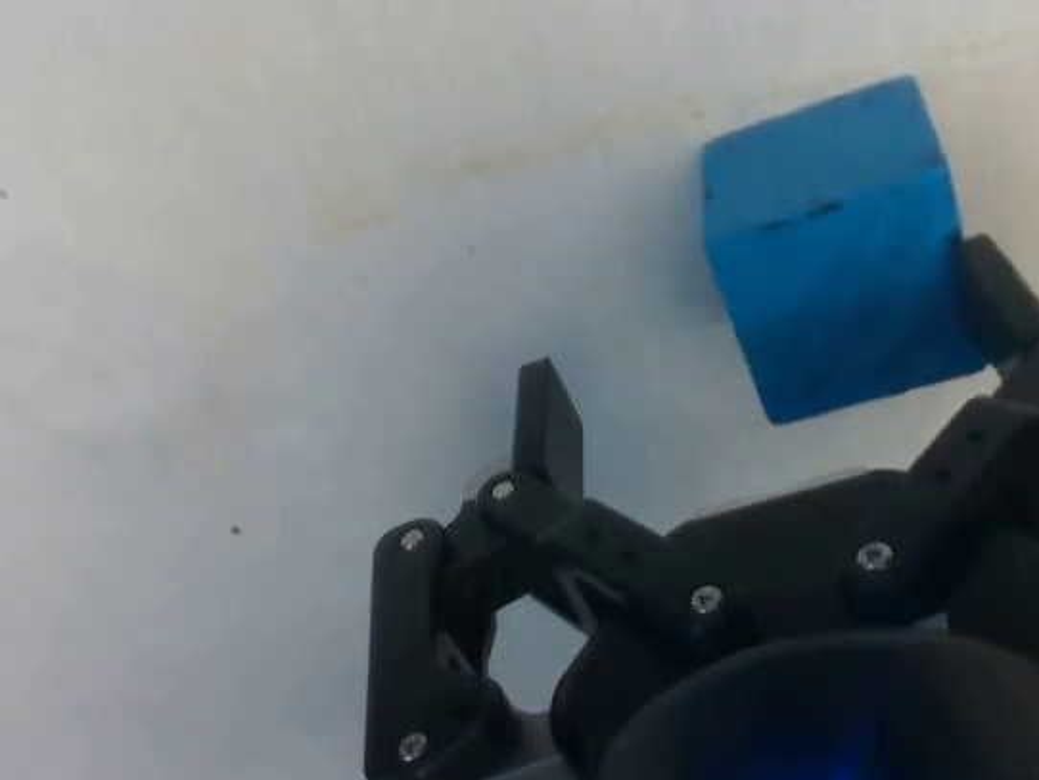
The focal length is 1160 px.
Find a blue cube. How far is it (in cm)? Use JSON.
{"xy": [832, 244], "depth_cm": 22.3}
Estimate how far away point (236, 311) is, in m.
0.31
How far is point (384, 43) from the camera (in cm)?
26.5
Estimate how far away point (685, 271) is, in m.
0.29
